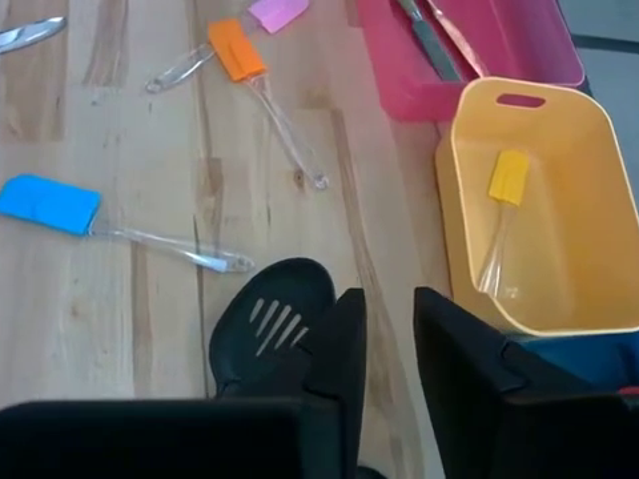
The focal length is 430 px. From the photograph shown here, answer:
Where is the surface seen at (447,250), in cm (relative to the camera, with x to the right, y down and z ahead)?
(10.8, 1.0, 35.7)

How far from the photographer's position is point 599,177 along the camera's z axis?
0.352 meters

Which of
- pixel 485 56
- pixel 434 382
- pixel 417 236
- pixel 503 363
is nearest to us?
pixel 503 363

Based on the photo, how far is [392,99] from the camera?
39.6 centimetres

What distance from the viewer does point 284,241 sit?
13.44 inches

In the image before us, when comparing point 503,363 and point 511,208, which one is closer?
point 503,363

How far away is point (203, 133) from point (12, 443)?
34.3 centimetres

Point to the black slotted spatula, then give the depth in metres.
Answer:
(270, 330), 0.312 metres

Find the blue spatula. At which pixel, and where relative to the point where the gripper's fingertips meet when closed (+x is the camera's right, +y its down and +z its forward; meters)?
(45, 206), offset (-0.205, -0.040, 0.201)

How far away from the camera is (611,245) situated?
1.104ft

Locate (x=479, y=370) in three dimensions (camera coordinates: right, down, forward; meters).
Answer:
(0.025, 0.020, 0.065)

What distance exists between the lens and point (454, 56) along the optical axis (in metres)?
0.439

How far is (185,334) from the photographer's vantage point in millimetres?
306

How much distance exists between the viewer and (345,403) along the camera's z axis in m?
0.060

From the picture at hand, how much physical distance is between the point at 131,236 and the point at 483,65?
0.374m

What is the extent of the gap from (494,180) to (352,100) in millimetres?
152

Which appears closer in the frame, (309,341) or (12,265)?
(309,341)

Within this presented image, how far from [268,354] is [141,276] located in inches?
4.08

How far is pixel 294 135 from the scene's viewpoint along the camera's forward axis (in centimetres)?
37.3
